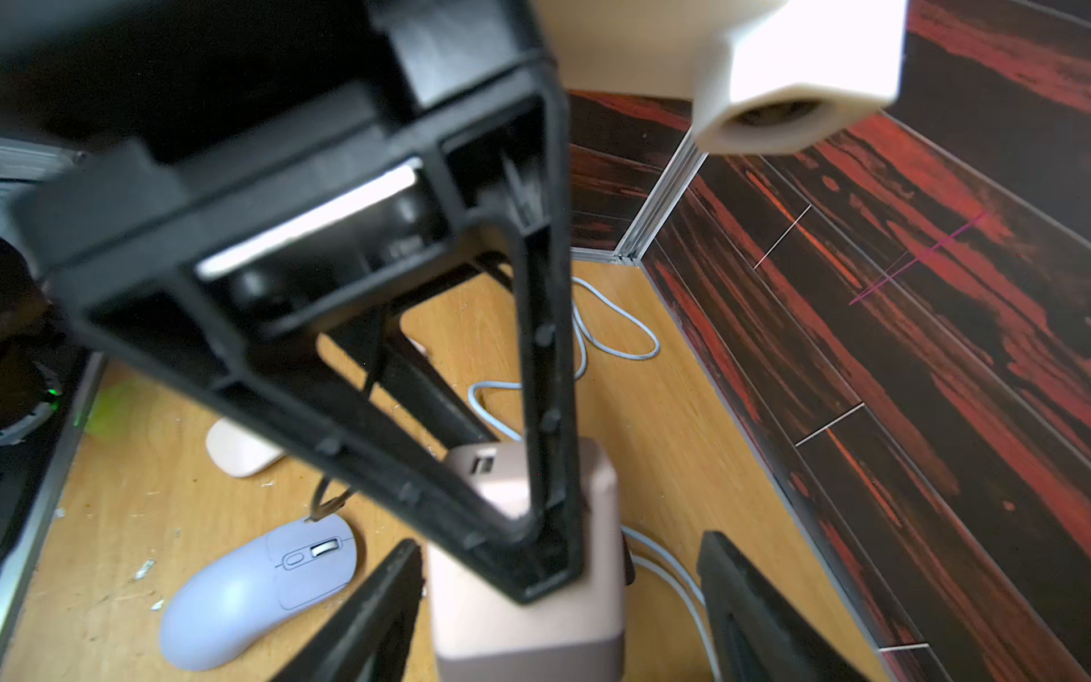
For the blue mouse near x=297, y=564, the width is 5.5 cm.
